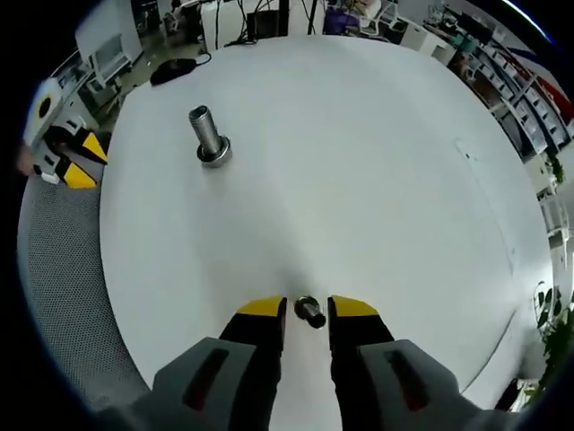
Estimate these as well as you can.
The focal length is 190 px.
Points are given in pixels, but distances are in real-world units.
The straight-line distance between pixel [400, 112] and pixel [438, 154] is 0.09 m.
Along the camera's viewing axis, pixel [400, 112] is 0.24 m out.
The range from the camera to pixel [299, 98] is 0.23 m.
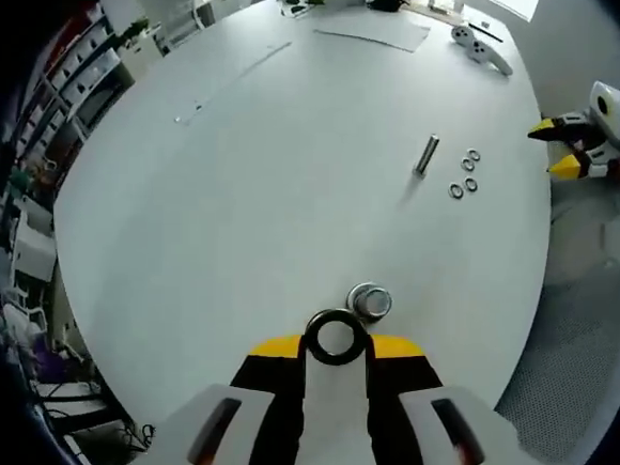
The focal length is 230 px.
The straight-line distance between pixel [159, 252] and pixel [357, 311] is 0.25 m.
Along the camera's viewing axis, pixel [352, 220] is 0.22 m out.
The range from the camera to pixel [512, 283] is 0.17 m.
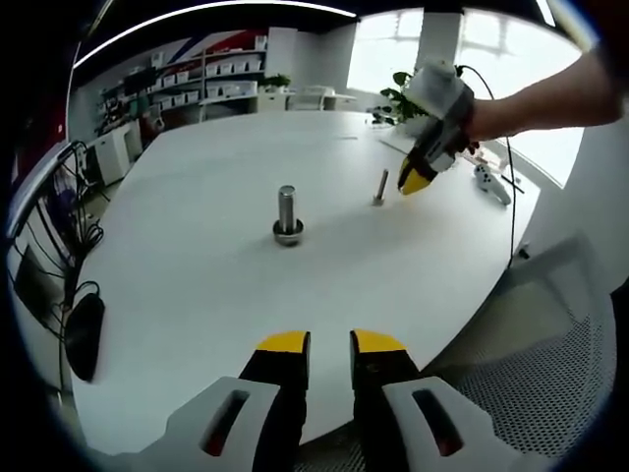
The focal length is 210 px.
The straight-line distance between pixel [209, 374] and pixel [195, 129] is 0.94 m.
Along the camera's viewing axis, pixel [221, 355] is 0.14 m out.
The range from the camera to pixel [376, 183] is 0.39 m.
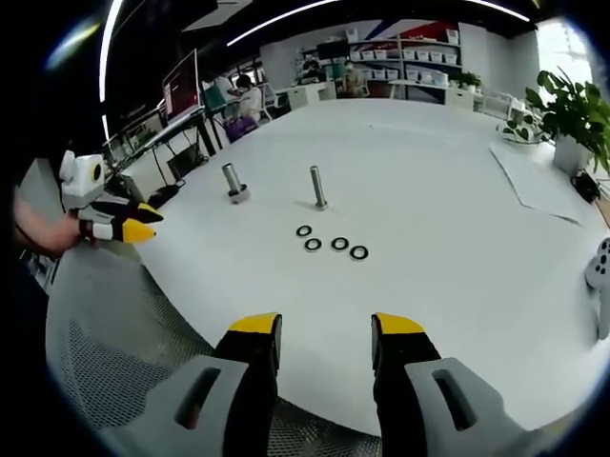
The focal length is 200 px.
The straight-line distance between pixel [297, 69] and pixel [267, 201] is 5.74 m.
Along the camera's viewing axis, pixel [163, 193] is 0.42 m out.
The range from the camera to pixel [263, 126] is 0.76 m.
